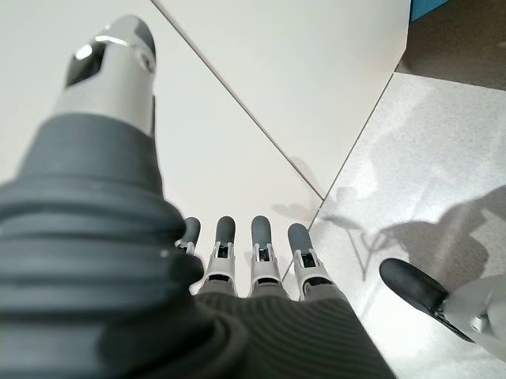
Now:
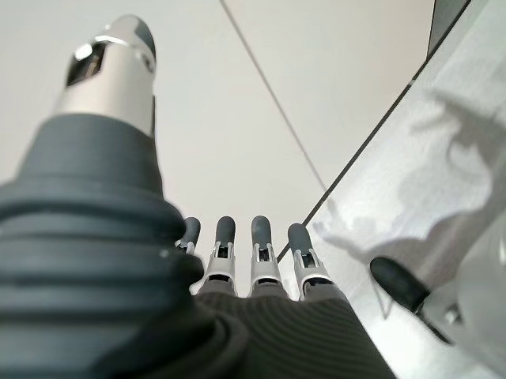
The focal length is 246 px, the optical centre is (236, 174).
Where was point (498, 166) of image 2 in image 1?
[492, 151]
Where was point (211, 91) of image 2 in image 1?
[193, 137]
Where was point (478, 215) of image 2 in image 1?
[479, 204]
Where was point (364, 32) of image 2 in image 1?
[348, 34]
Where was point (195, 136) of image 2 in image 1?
[181, 190]
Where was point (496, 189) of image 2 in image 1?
[493, 174]
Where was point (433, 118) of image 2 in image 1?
[419, 108]
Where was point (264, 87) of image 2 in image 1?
[251, 116]
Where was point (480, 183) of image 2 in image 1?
[476, 172]
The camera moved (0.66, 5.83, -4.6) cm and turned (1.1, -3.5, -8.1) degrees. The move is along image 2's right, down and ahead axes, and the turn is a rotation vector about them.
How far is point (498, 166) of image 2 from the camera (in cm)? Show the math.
Same point in image 1: (492, 151)
Lens distortion: too large to triangulate
Estimated depth ~ 55.6 cm
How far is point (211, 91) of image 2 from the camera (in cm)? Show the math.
Same point in image 1: (193, 137)
Lens distortion: small
Without the rotation = (193, 137) rotated by (-1.1, 3.5, 8.1) degrees = (214, 138)
Disparity in y = 138 - 91 = 47 px
Pixels from centre = 138 - 174 = -36 px
Depth = (focal length * move down - pixels from centre * move ahead) / disparity = (246 * 5.83 - (-36) * (-4.6)) / 47 = (1434.18 - 165.6) / 47 = 1268.58 / 47 = 27.0 cm
